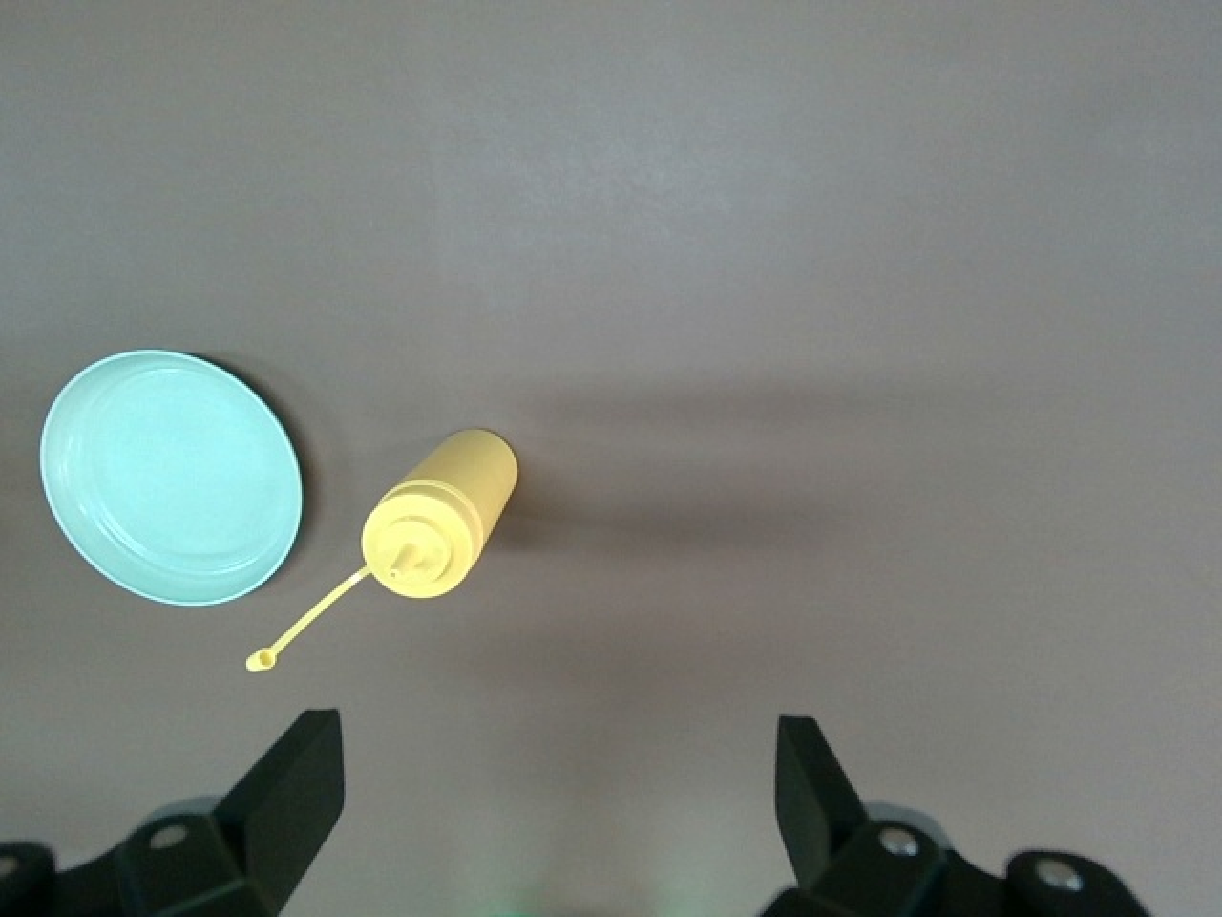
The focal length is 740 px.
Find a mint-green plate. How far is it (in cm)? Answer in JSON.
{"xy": [172, 476], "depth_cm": 56.6}
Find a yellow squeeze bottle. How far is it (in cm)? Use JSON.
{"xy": [426, 533], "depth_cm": 39.0}
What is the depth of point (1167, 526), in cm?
54.7
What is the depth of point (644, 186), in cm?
50.3
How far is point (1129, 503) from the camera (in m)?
0.544
